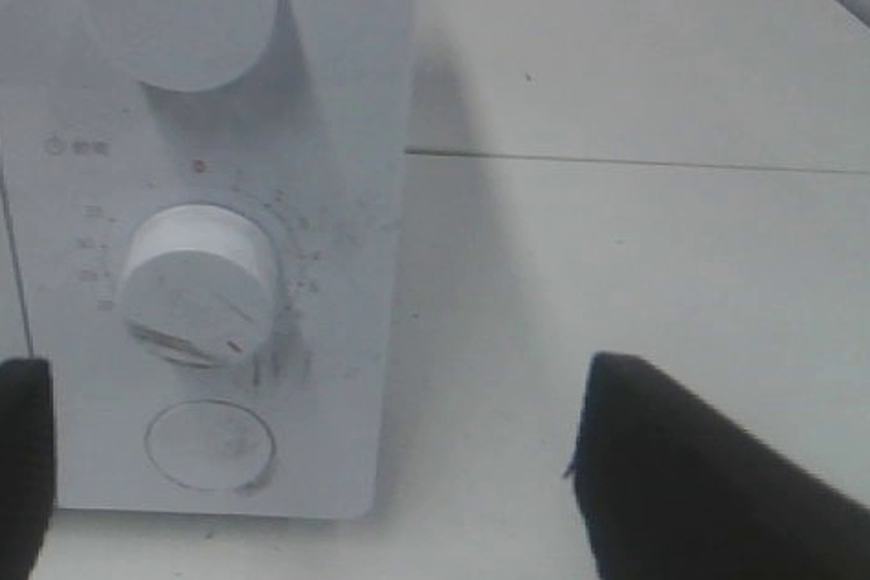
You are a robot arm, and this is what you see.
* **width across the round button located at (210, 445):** 3.6 centimetres
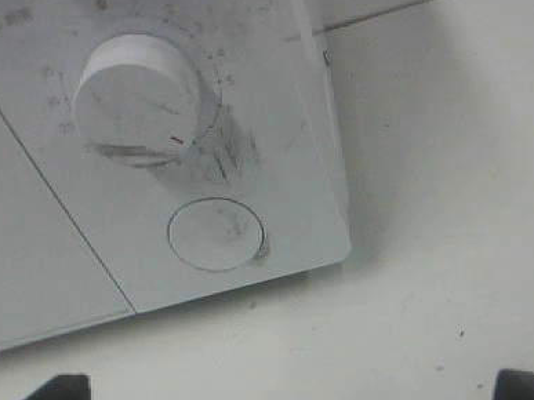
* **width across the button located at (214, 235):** 3.6 centimetres
